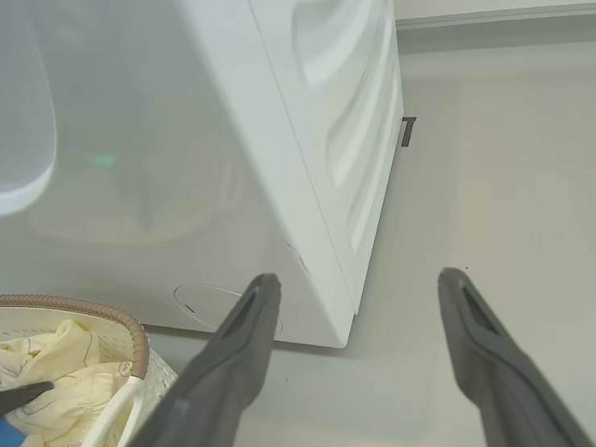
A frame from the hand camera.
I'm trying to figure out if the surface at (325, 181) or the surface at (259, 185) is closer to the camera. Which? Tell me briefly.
The surface at (259, 185) is nearer the lens.
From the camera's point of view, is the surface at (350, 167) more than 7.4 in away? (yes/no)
yes
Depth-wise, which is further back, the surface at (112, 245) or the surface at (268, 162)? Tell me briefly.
The surface at (112, 245), it's more distant.
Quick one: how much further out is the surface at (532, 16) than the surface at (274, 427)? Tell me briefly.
The gap is 11.0 in.
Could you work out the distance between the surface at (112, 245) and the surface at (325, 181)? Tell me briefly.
Estimated: 7.3 in.
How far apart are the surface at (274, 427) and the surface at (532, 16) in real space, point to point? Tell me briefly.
I get 31.1 in.
